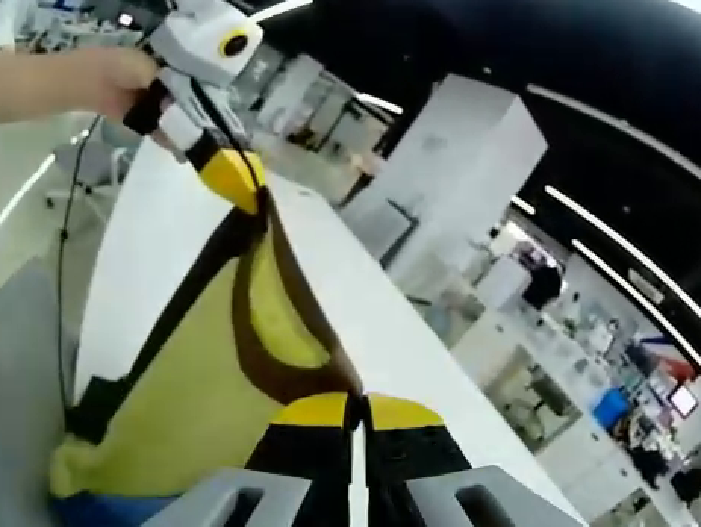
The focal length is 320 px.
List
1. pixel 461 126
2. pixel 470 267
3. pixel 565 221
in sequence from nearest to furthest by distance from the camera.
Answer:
pixel 470 267 → pixel 461 126 → pixel 565 221

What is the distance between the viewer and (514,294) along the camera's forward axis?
2.41 meters

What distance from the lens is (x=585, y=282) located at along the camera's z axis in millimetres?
5678

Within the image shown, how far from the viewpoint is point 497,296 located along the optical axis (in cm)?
241.7

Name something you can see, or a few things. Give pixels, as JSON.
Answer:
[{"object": "garment", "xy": [208, 373]}]

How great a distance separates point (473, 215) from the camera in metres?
3.19

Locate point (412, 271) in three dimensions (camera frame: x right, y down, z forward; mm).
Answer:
(626, 86, 3212)

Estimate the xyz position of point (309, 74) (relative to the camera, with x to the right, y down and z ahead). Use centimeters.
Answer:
(-83.0, -370.2, 552.4)

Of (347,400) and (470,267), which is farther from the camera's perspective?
(470,267)

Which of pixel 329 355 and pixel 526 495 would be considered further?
pixel 329 355

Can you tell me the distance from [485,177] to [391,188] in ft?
3.33

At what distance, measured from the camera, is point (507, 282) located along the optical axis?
7.801 ft

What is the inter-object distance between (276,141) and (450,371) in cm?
582.0

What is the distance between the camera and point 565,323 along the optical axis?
4.45m

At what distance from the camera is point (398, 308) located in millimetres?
1302

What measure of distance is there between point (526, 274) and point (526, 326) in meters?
0.59

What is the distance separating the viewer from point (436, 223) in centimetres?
299.3

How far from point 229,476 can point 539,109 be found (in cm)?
394.5
